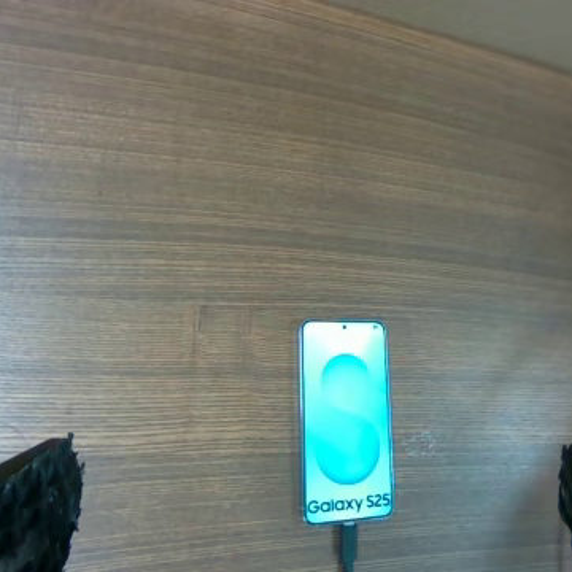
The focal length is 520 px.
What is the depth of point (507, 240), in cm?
48.2
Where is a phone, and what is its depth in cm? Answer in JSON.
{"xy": [348, 485], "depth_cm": 37.3}
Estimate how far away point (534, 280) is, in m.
0.483
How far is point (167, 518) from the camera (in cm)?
33.6
